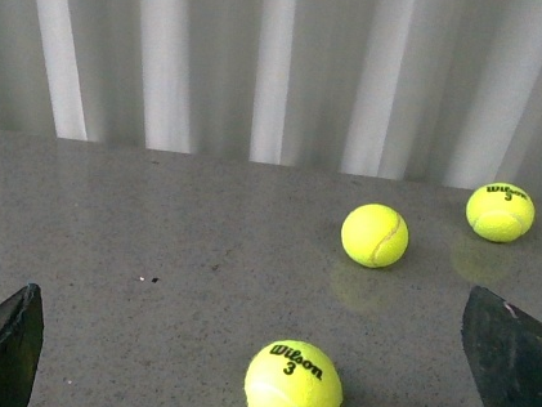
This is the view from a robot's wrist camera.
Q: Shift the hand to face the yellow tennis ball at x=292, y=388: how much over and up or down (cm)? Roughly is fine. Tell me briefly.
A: Just 5 cm right and 21 cm down.
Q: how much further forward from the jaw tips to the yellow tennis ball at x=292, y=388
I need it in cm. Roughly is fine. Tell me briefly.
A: Roughly 16 cm ahead of the tips.
